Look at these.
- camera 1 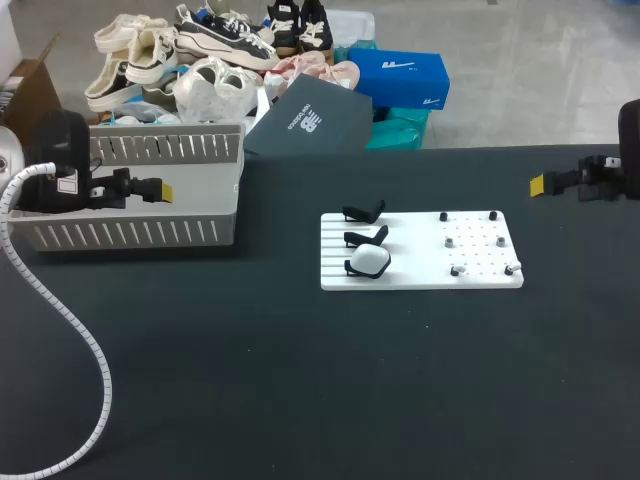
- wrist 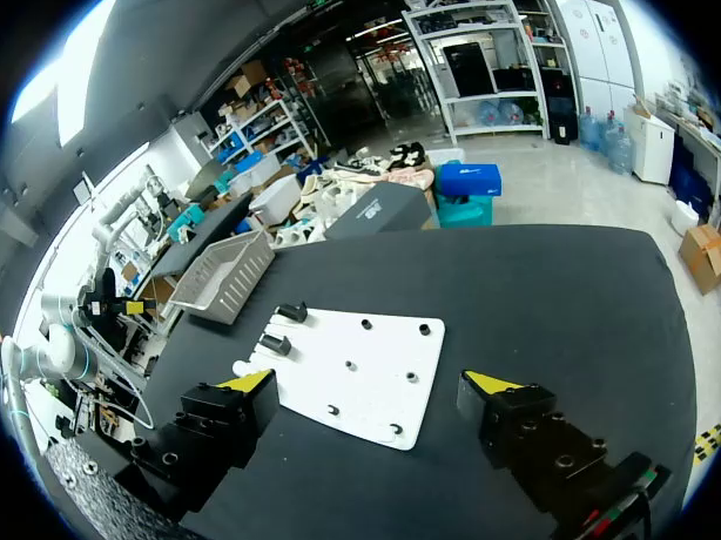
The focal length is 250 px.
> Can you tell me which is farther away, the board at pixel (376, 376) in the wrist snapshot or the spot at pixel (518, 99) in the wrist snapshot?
spot at pixel (518, 99) in the wrist snapshot
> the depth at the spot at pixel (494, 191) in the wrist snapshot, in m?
1.109
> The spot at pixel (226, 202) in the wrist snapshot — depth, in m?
3.125
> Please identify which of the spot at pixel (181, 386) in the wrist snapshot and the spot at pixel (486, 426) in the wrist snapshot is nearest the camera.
spot at pixel (486, 426) in the wrist snapshot
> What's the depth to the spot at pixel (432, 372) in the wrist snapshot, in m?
0.245
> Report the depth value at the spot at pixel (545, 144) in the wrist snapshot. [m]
1.904
